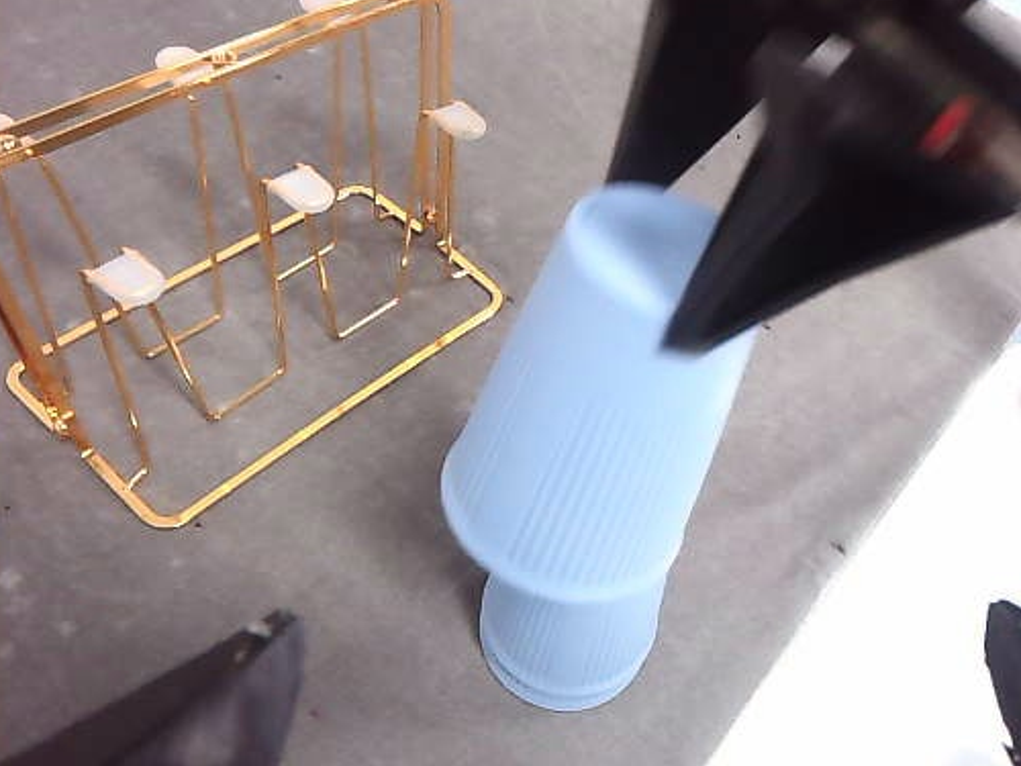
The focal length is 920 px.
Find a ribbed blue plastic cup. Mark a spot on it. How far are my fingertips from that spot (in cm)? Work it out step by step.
Where the fingertips would meet: pixel (653, 632), depth ~ 12.3 cm
Ribbed blue plastic cup: pixel (578, 460), depth ~ 27.7 cm
Forward = object depth - fingertip depth = 27.7 - 12.3 = 15.4 cm
Right of the fingertips ~ -2.1 cm
Down from the fingertips ~ -1.4 cm
Total distance = sqrt(forward**2 + right**2 + down**2) = sqrt(15.4**2 + (-2.1)**2 + (-1.4)**2) = 15.6 cm
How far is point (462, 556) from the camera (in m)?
0.468
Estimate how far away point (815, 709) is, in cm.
46.0
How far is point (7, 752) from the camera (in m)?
0.378
